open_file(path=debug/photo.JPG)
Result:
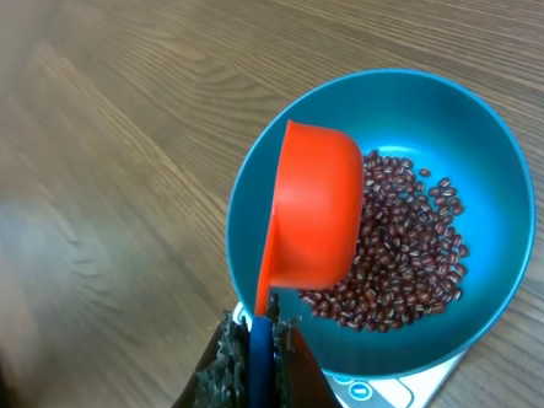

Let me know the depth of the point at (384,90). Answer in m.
0.239 metres
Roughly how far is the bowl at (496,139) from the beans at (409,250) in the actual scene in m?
0.084 metres
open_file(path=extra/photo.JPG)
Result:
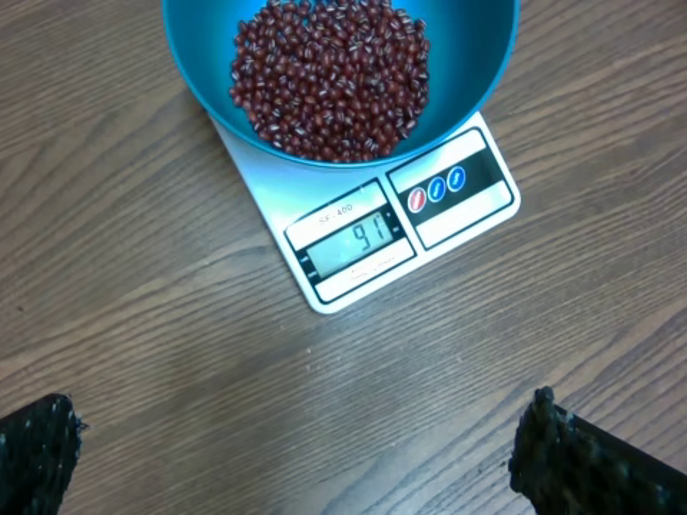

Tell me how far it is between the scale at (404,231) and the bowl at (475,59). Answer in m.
0.104 metres
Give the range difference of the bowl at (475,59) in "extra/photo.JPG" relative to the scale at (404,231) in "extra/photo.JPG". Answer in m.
-0.043 metres
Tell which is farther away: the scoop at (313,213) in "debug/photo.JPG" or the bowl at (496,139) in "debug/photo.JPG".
the bowl
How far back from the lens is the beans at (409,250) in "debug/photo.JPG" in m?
0.246 metres
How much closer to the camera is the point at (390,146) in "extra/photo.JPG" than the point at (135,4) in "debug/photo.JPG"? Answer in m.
0.341 metres
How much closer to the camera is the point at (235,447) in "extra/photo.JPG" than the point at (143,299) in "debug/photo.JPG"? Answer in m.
0.130 metres
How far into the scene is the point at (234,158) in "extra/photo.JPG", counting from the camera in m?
0.289 metres
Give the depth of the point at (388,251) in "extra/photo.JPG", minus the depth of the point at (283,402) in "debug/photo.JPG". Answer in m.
0.231 metres
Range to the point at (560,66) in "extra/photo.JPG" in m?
0.336 metres
